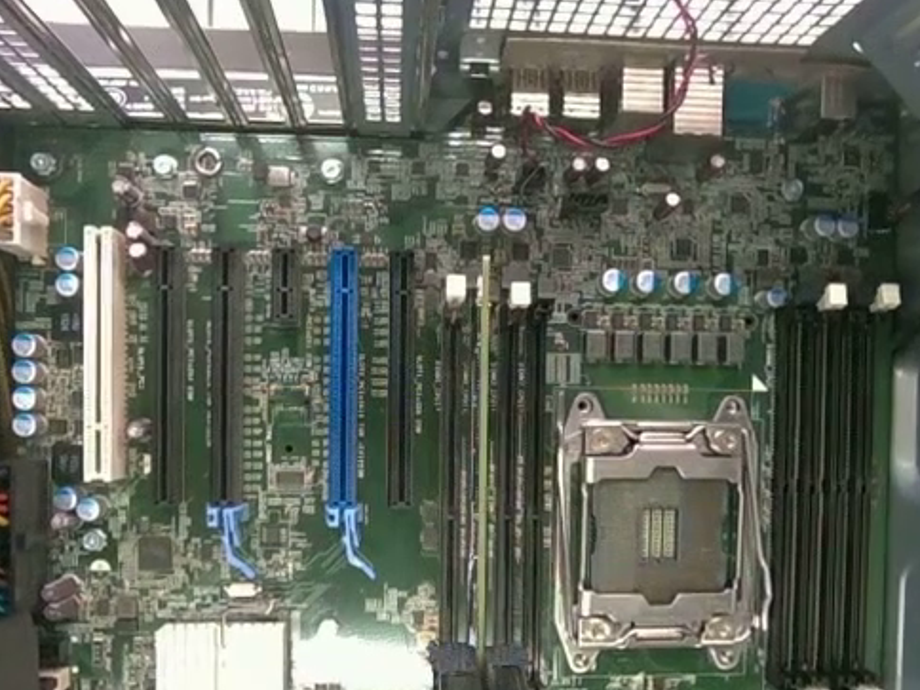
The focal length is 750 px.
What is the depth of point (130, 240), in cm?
25.7
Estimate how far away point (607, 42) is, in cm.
23.6
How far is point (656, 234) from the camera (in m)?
0.28
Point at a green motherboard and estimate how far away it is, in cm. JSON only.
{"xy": [206, 554], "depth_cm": 26.8}
